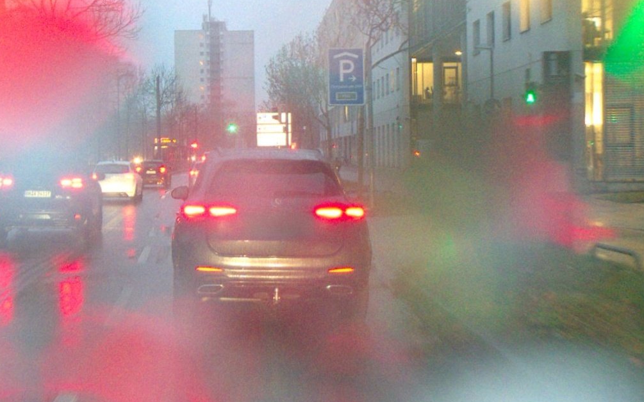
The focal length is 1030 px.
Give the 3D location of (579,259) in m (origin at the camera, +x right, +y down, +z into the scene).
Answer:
(3.22, 0.70, 13.21)

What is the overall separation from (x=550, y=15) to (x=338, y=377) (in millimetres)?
28345

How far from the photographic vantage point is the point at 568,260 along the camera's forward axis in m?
13.1

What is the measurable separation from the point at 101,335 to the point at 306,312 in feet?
5.66

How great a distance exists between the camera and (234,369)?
8.68 metres

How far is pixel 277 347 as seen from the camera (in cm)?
869

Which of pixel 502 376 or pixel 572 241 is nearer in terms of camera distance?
pixel 502 376

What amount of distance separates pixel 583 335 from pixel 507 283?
2810mm

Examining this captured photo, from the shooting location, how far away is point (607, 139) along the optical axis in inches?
1277

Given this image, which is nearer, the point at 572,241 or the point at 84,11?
the point at 572,241

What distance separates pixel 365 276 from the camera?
8880 mm

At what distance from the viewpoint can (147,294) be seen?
8586 mm

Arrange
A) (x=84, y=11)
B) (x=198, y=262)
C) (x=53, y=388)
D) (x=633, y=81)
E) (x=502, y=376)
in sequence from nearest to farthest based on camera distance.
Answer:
(x=53, y=388) < (x=502, y=376) < (x=198, y=262) < (x=633, y=81) < (x=84, y=11)

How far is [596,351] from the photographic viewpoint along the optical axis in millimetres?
7182

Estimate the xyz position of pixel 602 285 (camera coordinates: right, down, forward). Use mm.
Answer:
(2695, 769, 10141)

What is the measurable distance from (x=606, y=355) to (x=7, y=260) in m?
13.7

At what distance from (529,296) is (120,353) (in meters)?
3.70

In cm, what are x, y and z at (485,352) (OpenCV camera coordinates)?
(130, 115, 836)

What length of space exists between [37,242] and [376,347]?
11.2 meters

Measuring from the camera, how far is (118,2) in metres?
44.1

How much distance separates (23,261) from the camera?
18.5 m

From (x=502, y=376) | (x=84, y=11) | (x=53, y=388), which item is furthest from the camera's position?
(x=84, y=11)

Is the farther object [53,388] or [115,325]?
[115,325]
